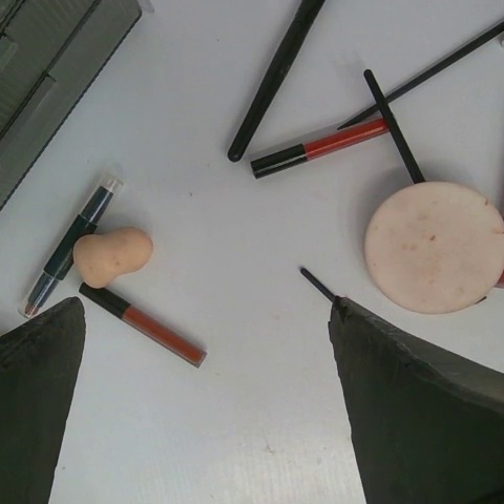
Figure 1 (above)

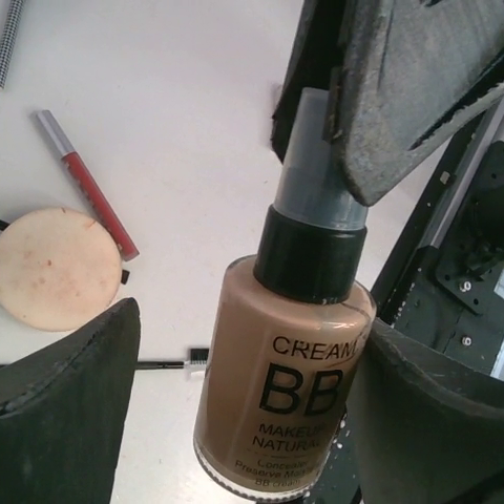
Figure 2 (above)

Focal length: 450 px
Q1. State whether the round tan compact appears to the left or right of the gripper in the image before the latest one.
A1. right

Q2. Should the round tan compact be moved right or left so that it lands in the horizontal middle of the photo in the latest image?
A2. right

